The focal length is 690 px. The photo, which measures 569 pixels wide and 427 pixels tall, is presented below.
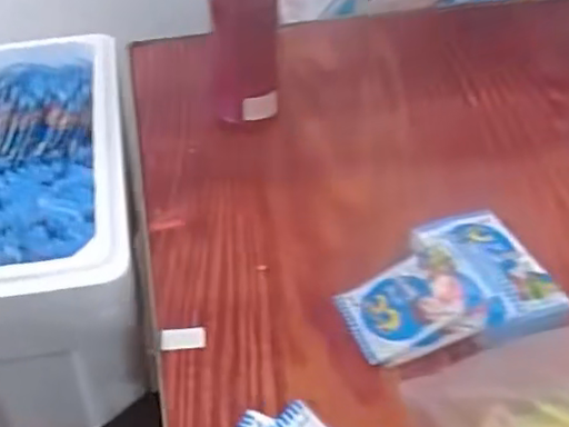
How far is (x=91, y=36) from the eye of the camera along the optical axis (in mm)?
826

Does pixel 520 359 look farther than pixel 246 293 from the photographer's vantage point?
No

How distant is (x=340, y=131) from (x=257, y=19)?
0.521 ft

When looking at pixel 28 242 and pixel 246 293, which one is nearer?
pixel 246 293

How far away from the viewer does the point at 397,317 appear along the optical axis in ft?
1.729

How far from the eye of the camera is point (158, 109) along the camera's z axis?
0.694 m

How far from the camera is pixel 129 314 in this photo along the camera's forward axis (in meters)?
0.579

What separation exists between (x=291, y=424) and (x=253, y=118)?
326 millimetres

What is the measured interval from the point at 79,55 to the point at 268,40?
11.91 inches

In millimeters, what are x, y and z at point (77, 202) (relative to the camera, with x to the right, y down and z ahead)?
(-234, -12, 756)

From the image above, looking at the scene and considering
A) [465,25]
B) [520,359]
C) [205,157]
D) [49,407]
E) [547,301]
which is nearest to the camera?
[520,359]

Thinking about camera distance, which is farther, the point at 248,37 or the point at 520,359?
the point at 248,37

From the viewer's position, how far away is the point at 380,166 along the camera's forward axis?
2.248 ft

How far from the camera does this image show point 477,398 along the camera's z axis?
49.0 centimetres

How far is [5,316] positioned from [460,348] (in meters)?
0.346

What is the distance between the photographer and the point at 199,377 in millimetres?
507

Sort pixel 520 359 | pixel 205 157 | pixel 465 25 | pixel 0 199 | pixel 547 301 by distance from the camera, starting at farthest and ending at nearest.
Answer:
pixel 465 25, pixel 0 199, pixel 205 157, pixel 547 301, pixel 520 359

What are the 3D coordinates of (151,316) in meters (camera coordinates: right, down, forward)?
(-0.104, 0.078, 0.534)

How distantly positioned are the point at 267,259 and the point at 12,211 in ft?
1.128

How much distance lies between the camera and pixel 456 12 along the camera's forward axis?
0.891 metres

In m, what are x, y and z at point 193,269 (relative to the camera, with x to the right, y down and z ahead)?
(-0.076, 0.045, 0.571)

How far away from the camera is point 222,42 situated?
0.657 meters

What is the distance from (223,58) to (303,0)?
31.1cm
